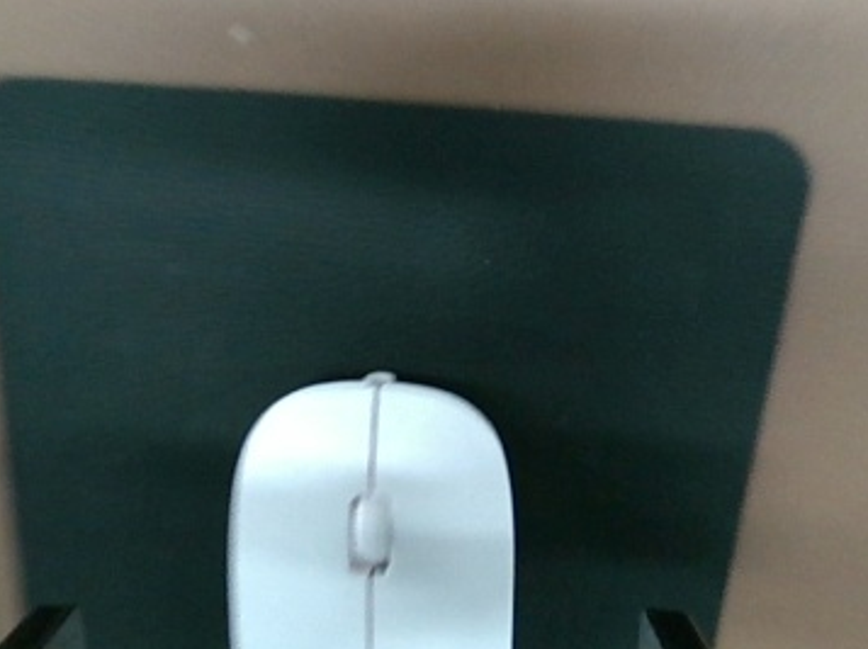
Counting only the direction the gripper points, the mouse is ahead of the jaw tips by 4 cm.
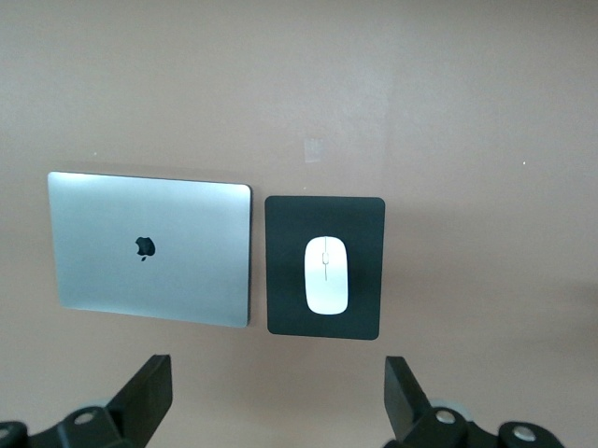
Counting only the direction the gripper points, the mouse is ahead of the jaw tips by 33 cm.
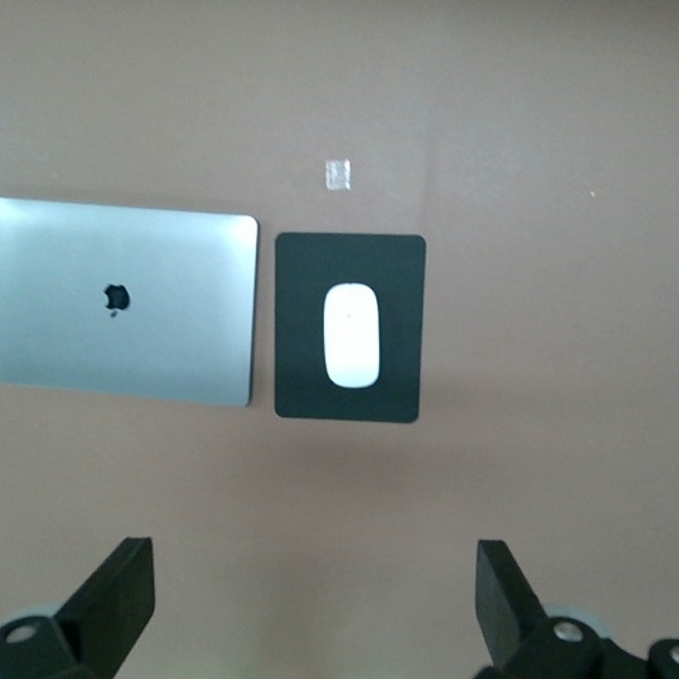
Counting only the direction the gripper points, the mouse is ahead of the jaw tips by 44 cm.
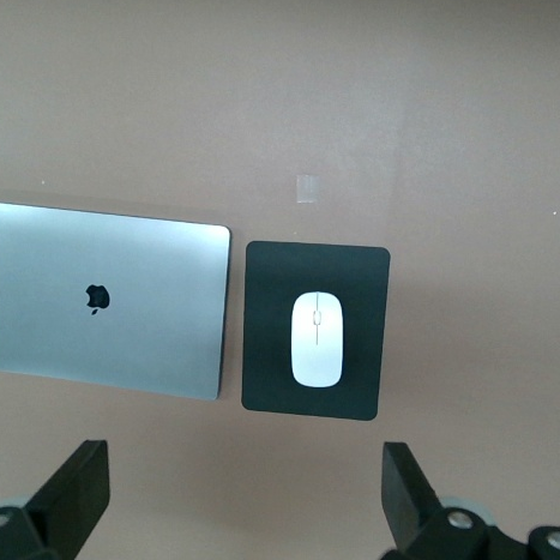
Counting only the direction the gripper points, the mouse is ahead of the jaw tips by 37 cm.
